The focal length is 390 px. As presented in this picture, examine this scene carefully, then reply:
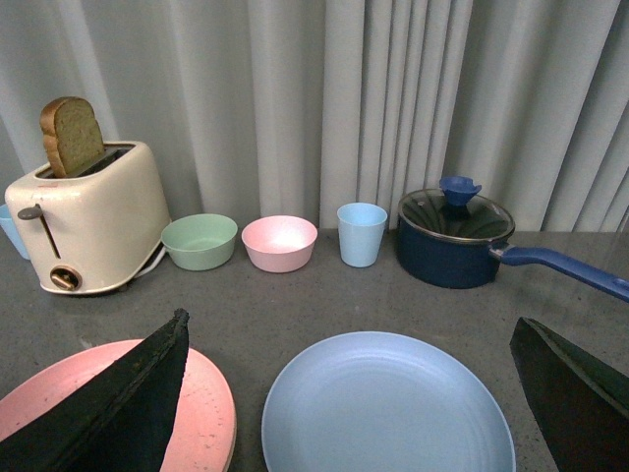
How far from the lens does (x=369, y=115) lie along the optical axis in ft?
1.963

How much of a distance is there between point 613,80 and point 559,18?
12.3 cm

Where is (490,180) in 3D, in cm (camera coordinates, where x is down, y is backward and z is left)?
(-10.4, -67.3, -30.4)

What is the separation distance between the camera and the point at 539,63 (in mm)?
592

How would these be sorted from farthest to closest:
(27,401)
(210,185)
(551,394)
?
(210,185)
(27,401)
(551,394)

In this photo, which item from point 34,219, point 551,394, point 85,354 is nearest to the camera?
point 551,394

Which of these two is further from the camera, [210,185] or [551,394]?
[210,185]

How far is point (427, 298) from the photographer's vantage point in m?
0.553

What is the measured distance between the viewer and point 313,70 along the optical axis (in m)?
0.591

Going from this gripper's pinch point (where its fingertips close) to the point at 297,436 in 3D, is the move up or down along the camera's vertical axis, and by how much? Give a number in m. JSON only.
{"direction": "down", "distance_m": 0.159}

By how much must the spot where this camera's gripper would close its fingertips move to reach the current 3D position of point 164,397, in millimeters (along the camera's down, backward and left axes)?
(12, 14, 41)

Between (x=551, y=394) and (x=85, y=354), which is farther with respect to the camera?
(x=85, y=354)

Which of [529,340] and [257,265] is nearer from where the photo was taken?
[529,340]

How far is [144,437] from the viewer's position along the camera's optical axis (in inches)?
3.13

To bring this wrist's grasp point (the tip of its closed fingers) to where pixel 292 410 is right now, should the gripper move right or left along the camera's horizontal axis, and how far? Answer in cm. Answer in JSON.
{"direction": "left", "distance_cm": 3.0}

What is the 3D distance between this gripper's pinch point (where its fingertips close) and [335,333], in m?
0.403

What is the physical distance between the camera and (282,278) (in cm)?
58.5

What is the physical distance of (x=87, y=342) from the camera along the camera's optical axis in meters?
0.469

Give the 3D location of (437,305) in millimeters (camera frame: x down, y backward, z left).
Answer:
(89, -540, -170)

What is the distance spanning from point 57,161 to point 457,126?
0.597 meters

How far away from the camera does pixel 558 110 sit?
1.967 feet

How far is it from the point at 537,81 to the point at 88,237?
68.8cm

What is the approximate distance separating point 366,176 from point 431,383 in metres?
0.355

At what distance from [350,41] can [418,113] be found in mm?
152

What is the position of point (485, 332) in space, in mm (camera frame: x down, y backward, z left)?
(117, -495, -216)

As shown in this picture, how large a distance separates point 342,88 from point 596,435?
560 millimetres

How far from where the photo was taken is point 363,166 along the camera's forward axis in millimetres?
646
